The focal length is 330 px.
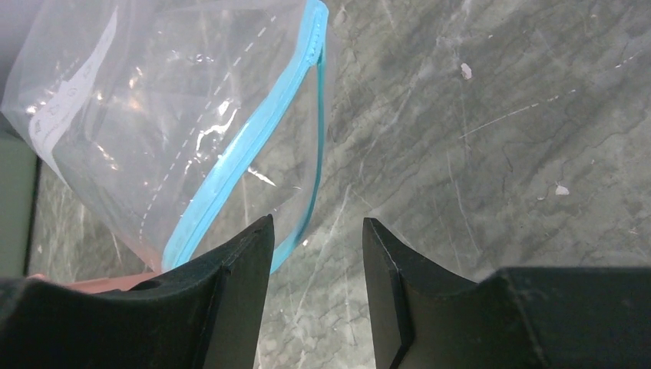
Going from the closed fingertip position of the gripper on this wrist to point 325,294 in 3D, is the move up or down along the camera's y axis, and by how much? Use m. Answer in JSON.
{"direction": "down", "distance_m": 0.047}

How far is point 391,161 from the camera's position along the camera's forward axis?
0.580ft

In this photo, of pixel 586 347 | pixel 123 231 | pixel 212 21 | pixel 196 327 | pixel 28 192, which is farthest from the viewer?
pixel 28 192

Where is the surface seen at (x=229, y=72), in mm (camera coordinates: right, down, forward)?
(-73, -78, 236)

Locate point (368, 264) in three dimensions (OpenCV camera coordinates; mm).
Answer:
(13, 30, 122)

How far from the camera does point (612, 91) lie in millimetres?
129

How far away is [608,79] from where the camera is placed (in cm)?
13.0

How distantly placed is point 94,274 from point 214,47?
27.8 cm

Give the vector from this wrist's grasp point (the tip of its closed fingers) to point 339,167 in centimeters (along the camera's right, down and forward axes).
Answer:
(1.0, -2.7, 4.5)

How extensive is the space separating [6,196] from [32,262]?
0.310 feet

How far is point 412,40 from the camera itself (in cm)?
17.3

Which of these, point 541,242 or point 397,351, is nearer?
point 397,351

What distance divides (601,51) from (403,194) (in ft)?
0.329

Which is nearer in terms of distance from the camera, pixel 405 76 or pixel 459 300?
pixel 459 300

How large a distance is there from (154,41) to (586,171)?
12.29 inches

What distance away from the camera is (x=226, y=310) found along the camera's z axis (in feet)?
0.269

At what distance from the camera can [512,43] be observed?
0.148 meters

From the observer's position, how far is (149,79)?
0.919 ft

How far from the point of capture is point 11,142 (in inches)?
16.03

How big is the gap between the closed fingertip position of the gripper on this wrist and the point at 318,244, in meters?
0.054

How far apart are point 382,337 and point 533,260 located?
90mm

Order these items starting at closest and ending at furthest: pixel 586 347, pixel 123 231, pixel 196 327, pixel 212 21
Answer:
pixel 586 347 < pixel 196 327 < pixel 212 21 < pixel 123 231

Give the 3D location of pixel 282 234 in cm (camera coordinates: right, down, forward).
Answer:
(-3.1, 3.3, 21.4)

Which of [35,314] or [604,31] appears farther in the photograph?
[604,31]

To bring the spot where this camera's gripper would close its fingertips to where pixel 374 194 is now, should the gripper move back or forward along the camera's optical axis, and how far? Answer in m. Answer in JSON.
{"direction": "forward", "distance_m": 0.032}

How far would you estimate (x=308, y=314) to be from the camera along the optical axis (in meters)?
0.201

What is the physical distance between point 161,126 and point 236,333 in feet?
0.760
